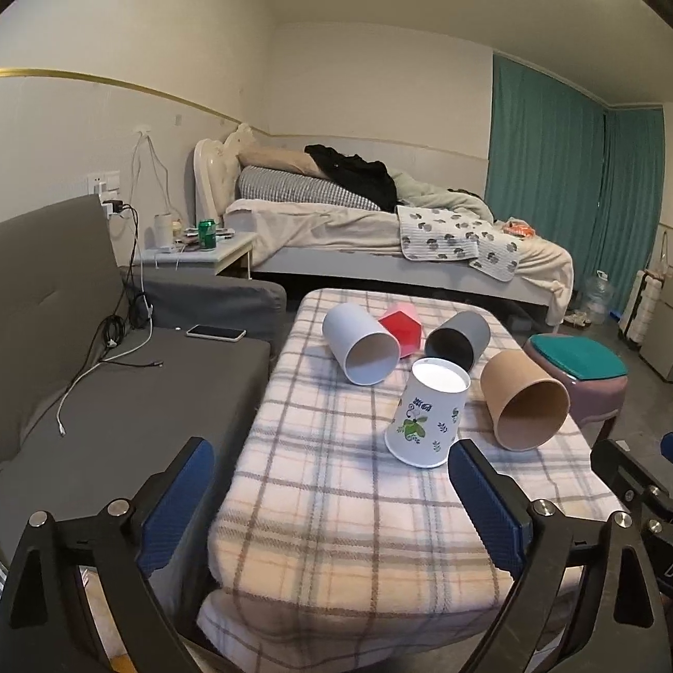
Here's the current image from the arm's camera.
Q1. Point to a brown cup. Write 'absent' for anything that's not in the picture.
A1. (523, 407)

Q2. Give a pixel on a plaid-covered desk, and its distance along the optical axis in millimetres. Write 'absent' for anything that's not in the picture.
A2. (342, 497), 241 millimeters

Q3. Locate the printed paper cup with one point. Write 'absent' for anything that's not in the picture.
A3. (427, 420)

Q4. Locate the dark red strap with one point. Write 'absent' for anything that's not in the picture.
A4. absent

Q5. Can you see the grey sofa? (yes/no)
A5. yes

